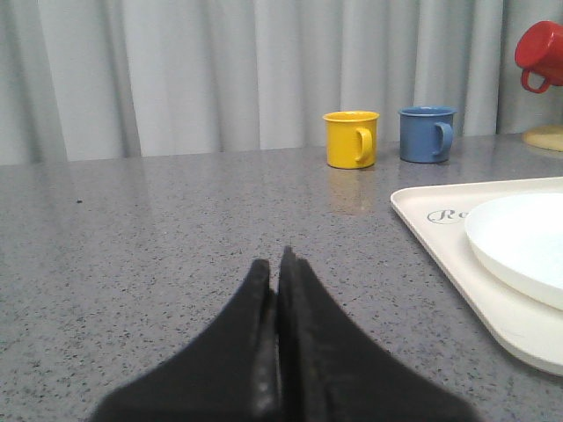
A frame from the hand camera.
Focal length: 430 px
the surface at (48, 156) distance from viewpoint: 72.9 centimetres
viewer distance to the surface at (186, 33): 66.4 centimetres
range to the surface at (247, 18): 67.3 centimetres
camera depth of the surface at (497, 262): 28.5 centimetres
the surface at (470, 89) vs the surface at (304, 338) farther: The surface at (470, 89)
distance from camera to the surface at (380, 367): 6.8 centimetres
dist the surface at (186, 33) to the surface at (497, 262): 55.6 centimetres
